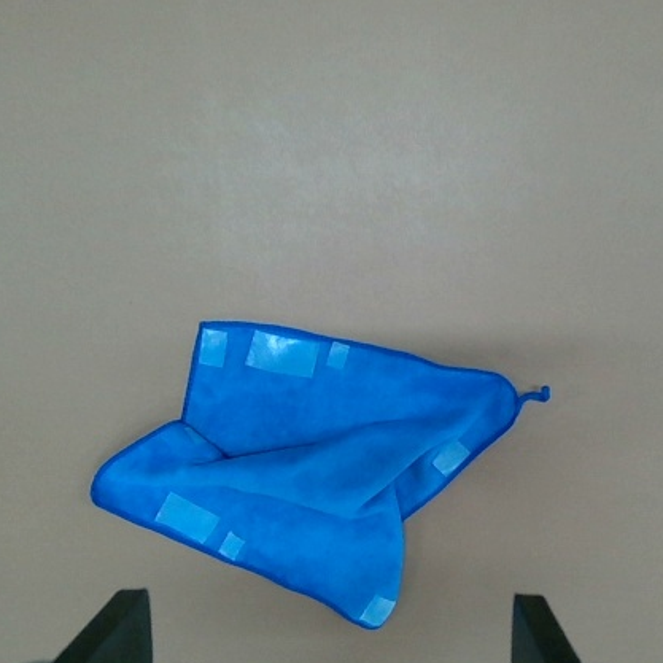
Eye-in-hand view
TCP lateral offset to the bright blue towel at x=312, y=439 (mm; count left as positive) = 41
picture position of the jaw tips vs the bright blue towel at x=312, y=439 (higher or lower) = lower
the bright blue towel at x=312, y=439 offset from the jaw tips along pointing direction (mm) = 361
